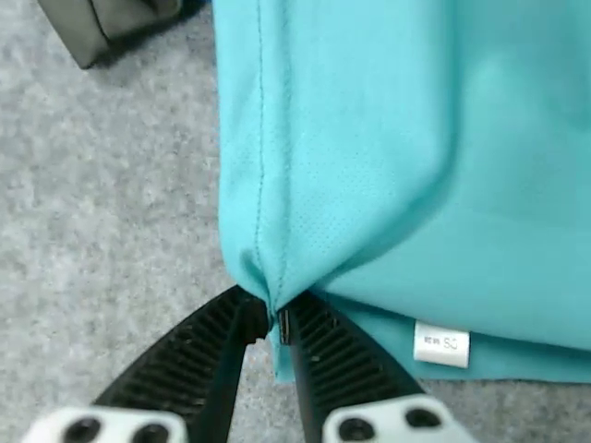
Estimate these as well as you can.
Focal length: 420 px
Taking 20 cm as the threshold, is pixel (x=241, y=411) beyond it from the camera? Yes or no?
No.

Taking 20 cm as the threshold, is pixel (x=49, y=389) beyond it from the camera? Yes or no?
No.

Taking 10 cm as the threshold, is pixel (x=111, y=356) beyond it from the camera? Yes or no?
Yes.

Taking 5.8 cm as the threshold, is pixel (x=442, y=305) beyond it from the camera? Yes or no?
Yes.

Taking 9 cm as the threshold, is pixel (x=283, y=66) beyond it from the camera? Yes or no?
Yes.

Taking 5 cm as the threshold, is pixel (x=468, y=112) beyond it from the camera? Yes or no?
Yes.

